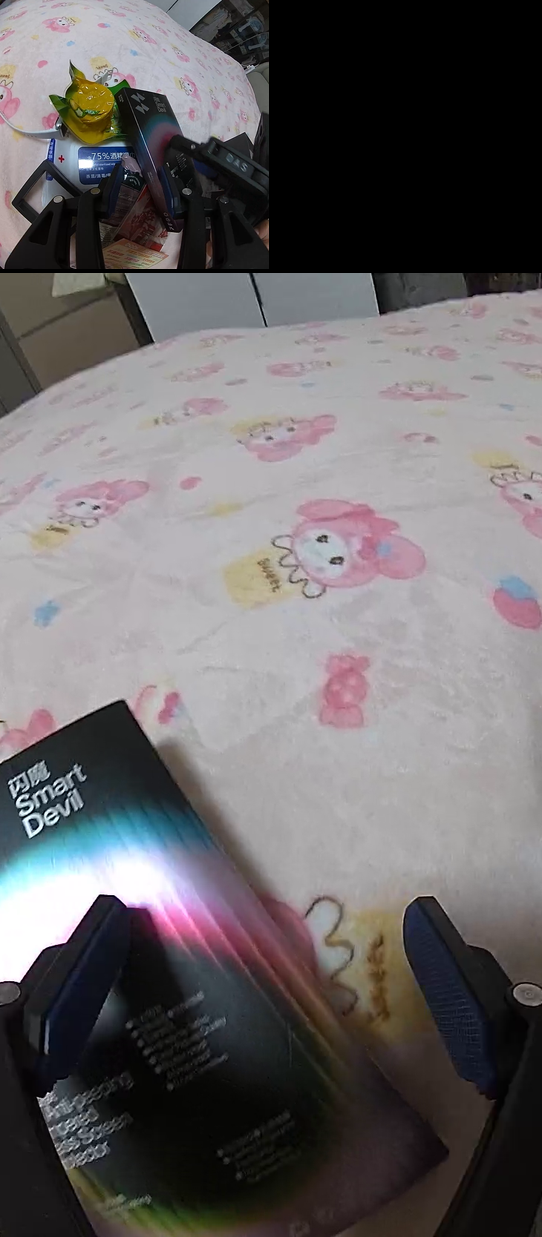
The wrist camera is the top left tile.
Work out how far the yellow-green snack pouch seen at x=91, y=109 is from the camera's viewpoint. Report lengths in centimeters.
11.3 cm
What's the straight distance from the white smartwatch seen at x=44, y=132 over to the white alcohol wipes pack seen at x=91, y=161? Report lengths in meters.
0.060 m
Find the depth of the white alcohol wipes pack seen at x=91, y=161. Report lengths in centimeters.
13.3 cm
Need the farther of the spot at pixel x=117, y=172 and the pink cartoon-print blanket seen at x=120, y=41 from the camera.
The pink cartoon-print blanket seen at x=120, y=41
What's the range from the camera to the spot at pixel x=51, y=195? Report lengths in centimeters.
9.9 cm
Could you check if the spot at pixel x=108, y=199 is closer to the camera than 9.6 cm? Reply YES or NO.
YES
